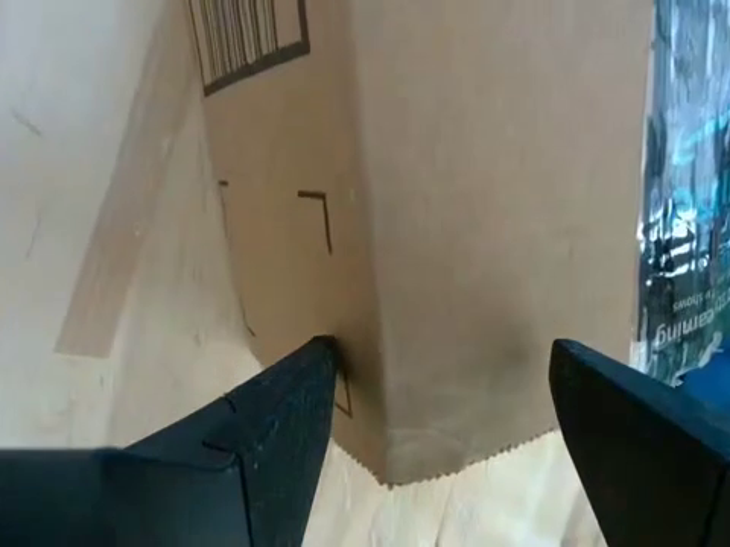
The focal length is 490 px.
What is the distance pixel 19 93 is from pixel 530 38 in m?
0.128

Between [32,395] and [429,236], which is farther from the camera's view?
[32,395]

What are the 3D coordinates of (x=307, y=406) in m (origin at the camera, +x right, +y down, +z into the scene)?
(-0.010, 0.023, 0.085)

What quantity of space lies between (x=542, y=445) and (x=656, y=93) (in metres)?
0.228

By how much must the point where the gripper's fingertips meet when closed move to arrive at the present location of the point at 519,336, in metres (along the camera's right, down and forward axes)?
(0.021, -0.006, 0.004)

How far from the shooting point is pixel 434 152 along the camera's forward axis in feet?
0.313

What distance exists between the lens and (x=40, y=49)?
133 millimetres

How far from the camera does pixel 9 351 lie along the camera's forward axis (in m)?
0.141

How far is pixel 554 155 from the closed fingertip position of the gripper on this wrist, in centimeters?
5.5

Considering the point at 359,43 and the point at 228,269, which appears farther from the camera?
the point at 228,269

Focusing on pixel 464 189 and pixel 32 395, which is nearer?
pixel 464 189

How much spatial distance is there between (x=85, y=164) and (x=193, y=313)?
0.055m

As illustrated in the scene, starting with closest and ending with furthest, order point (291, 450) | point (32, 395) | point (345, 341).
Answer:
point (291, 450) < point (345, 341) < point (32, 395)

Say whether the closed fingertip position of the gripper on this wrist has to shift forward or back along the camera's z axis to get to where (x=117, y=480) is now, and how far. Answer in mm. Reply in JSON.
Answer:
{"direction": "back", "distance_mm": 70}

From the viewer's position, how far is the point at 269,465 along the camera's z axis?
2.73 inches

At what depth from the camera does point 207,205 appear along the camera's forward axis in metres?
0.163

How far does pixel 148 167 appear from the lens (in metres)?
0.151

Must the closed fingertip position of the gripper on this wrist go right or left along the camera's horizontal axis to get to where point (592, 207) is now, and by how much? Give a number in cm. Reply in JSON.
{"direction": "right", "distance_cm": 4.1}

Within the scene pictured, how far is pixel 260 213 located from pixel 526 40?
0.256ft

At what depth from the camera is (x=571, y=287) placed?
0.119 meters

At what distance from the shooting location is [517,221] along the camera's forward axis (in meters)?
0.108

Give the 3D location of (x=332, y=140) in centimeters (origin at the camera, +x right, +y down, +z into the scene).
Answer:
(-0.6, -2.6, 9.6)

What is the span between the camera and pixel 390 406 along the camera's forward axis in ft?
0.328

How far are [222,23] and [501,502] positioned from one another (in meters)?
0.274

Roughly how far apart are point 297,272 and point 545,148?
6.5cm

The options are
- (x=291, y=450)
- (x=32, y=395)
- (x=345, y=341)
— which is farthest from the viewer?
(x=32, y=395)

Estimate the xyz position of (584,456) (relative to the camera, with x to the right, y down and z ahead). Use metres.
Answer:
(0.039, 0.033, 0.085)
